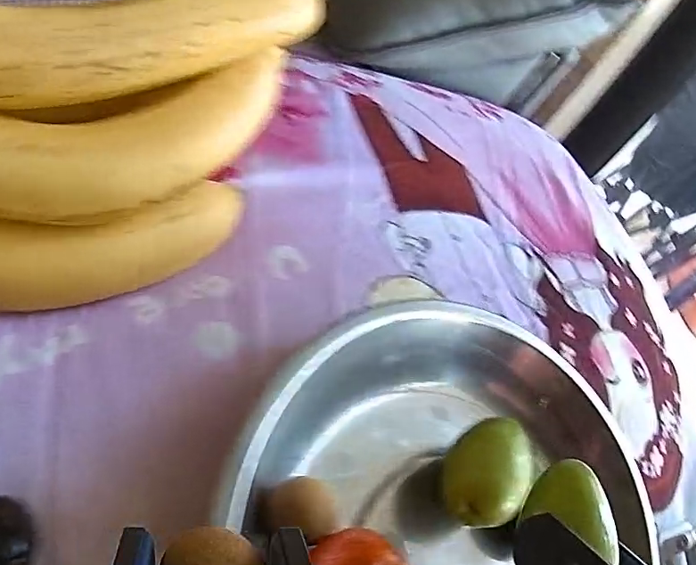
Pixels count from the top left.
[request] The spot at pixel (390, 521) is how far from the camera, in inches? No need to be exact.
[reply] 8 in
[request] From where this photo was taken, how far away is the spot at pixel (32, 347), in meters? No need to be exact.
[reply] 0.18 m
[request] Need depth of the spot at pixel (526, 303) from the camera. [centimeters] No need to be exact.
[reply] 33 cm
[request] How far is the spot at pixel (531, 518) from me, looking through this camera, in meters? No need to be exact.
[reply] 0.15 m
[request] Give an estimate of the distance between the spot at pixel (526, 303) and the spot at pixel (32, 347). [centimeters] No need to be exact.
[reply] 27 cm
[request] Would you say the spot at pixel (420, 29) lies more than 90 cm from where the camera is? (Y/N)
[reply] N
